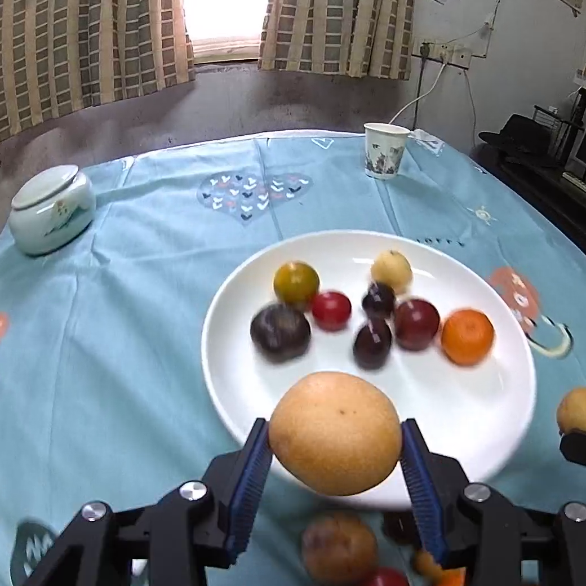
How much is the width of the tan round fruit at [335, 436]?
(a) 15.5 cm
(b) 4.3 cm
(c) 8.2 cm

(b) 4.3 cm

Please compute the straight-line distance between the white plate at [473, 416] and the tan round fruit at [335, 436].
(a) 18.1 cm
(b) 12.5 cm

(a) 18.1 cm

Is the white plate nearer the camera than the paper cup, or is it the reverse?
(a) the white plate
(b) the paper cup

(a) the white plate

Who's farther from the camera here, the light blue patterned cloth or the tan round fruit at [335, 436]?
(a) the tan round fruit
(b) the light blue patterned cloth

(b) the light blue patterned cloth

